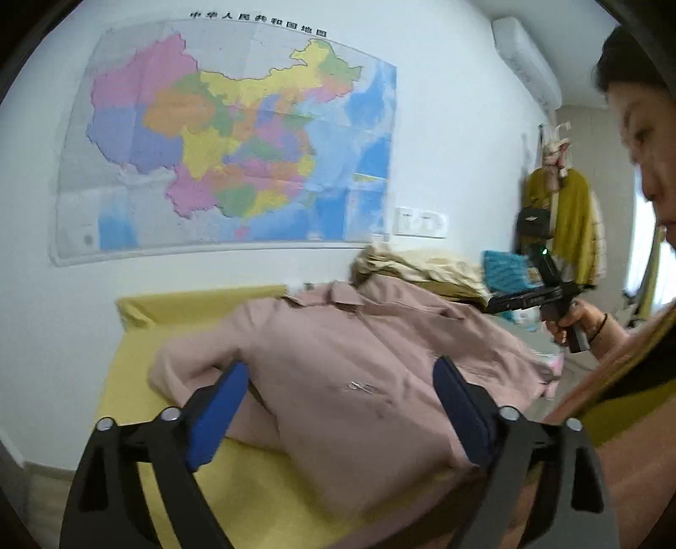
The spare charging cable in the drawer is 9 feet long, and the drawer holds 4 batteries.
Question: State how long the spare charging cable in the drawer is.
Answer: The spare charging cable is 9 feet long.

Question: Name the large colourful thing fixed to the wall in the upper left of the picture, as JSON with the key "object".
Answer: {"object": "map of China"}

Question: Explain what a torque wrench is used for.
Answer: A torque wrench is used to tighten a bolt or nut to a set torque.

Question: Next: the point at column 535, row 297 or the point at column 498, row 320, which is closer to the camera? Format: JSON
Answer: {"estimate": "point at column 535, row 297"}

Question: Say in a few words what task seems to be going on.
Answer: Folding or arranging clothing

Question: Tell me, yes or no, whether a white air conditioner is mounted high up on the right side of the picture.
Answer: Yes, a white air conditioner is mounted high up on the right.

